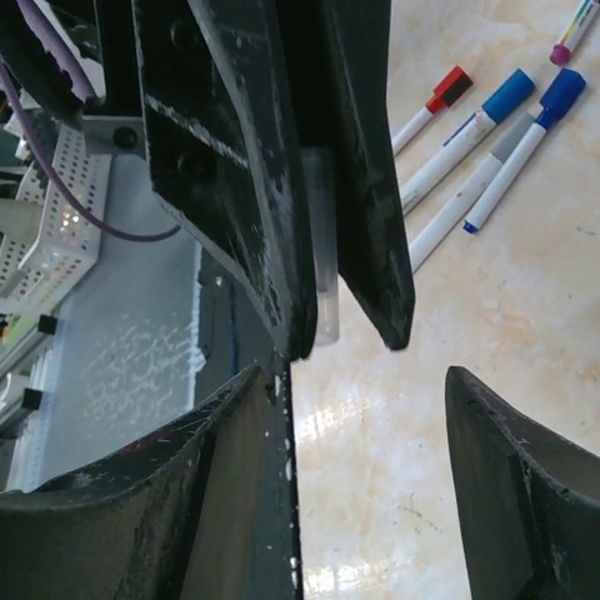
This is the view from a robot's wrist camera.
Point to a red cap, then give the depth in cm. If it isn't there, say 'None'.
(x=451, y=88), 36.3cm
